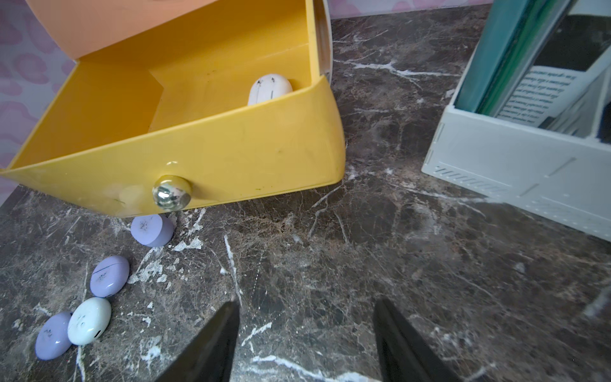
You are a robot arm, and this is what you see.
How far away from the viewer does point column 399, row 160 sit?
25.7 cm

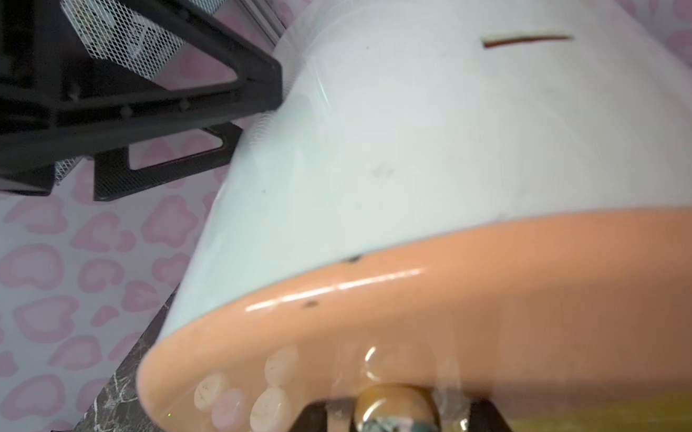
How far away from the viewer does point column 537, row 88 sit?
7.1 cm

